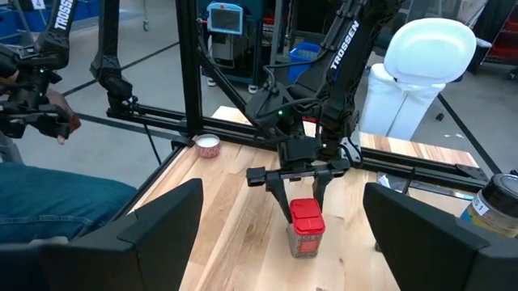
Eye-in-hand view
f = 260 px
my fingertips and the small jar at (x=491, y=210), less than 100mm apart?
No.
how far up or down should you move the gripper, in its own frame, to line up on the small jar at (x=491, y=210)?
Down by 92mm.
